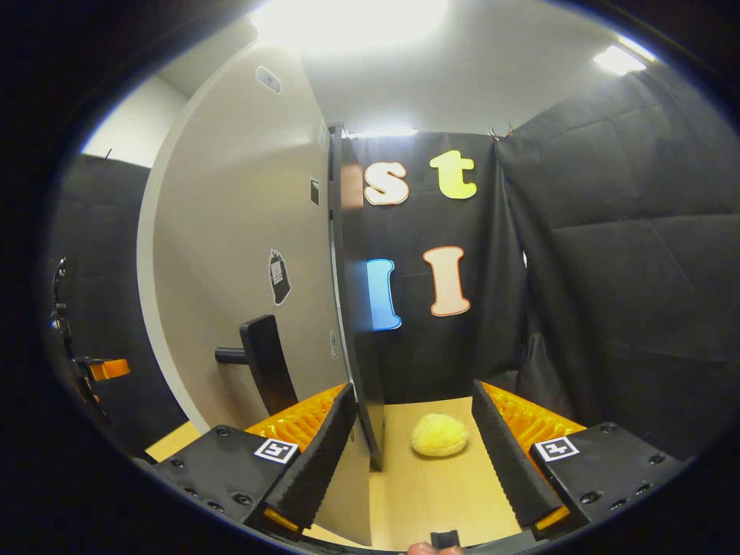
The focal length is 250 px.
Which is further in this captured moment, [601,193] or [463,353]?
[463,353]

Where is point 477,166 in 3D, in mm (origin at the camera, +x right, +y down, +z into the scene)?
(432, -544, 880)

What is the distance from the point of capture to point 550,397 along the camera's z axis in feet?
1.889

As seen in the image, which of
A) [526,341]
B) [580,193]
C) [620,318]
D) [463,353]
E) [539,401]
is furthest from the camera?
[463,353]

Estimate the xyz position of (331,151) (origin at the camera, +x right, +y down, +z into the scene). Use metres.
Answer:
(-0.076, -0.245, 0.377)

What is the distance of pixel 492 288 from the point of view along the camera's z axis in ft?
2.803

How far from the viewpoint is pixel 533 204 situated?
0.676m

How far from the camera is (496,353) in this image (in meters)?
0.816

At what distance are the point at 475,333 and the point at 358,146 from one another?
0.989 metres

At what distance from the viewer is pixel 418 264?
89.2 centimetres

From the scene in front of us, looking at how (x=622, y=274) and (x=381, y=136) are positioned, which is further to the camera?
(x=381, y=136)

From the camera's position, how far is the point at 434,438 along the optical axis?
0.505 meters

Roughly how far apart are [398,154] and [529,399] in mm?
1205

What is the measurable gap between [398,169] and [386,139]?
0.633ft

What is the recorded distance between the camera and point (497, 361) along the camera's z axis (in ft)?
2.656

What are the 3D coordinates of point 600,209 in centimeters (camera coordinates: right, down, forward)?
(58.3, -21.4, 40.8)

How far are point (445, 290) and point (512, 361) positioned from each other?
0.411 metres

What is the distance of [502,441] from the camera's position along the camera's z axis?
0.240ft

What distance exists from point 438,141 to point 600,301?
938mm

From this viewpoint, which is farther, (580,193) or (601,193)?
(580,193)

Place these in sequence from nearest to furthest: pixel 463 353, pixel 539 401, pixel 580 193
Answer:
pixel 580 193
pixel 539 401
pixel 463 353

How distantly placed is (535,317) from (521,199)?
1.636 feet

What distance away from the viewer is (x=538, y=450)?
5.1cm
